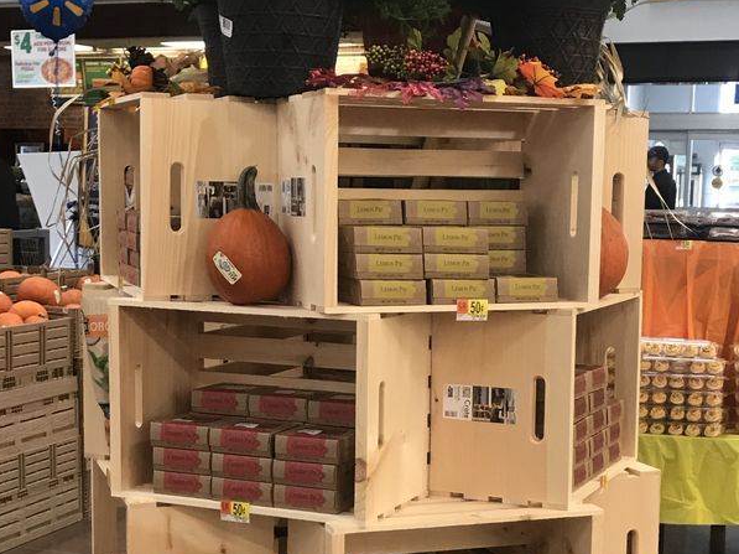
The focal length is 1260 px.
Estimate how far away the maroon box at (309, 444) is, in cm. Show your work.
Opposite edges: (274, 442), (353, 449)
True span ≈ 16.1 cm
Apparent span = √((353 - 274)² + (449 - 442)²) = 79 px
Depth = focal length · true span / apparent span = 1260 · 16.1 / 79 = 256.8 cm
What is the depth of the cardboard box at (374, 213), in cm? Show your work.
Opposite edges: (338, 211), (402, 212)
True span ≈ 12.8 cm
Apparent span = √((402 - 338)² + (212 - 211)²) = 64 px
Depth = focal length · true span / apparent span = 1260 · 12.8 / 64 = 252.0 cm
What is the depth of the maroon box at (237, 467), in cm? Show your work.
Opposite edges: (210, 464), (271, 470)
True span ≈ 12.8 cm
Apparent span = √((271 - 210)² + (470 - 464)²) = 61 px
Depth = focal length · true span / apparent span = 1260 · 12.8 / 61 = 264.4 cm
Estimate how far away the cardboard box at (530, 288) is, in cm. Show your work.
Opposite edges: (495, 290), (557, 290)
True span ≈ 12.6 cm
Apparent span = 557 - 495 = 62 px
Depth = focal length · true span / apparent span = 1260 · 12.6 / 62 = 256.1 cm
